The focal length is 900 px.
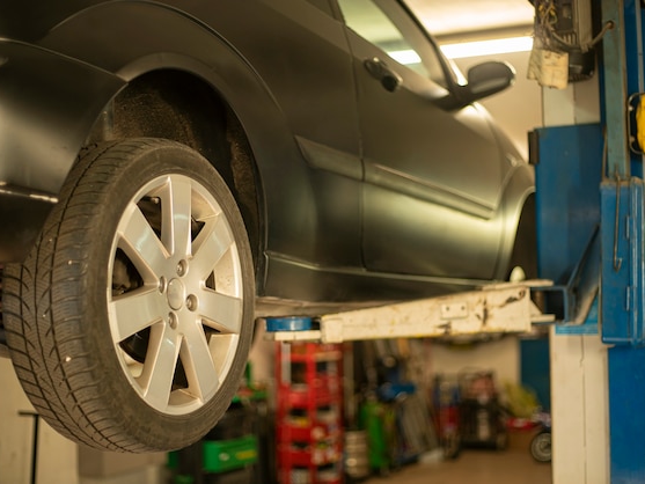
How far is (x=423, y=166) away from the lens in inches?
102

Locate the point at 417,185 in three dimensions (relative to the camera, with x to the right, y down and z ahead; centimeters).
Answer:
(27, -16, 253)

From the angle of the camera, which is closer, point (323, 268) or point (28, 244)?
point (28, 244)

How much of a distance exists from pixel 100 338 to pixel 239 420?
541 centimetres

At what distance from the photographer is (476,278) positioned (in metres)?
3.08

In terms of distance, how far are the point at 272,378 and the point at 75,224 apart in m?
7.28

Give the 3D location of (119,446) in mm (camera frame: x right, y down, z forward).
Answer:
(-335, 338, 1495)

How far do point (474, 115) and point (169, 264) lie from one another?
1.89 meters

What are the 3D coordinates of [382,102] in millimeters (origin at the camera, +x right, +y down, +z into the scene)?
(159, -369, 2391)

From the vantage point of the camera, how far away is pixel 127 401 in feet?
4.71

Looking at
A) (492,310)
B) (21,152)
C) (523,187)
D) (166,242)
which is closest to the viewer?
(21,152)

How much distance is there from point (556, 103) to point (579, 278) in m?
0.54

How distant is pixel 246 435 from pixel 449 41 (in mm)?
3305

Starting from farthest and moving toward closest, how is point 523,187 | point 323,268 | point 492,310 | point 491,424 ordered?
1. point 491,424
2. point 523,187
3. point 492,310
4. point 323,268

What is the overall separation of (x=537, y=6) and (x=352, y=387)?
6708mm

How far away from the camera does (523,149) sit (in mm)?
7603

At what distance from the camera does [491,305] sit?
2490mm

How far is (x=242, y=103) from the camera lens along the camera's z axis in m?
1.79

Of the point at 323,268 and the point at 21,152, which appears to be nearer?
the point at 21,152

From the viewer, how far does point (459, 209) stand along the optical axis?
9.36ft

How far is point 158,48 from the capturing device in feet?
5.05

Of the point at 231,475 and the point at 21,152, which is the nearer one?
the point at 21,152

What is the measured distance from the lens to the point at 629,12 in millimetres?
2602
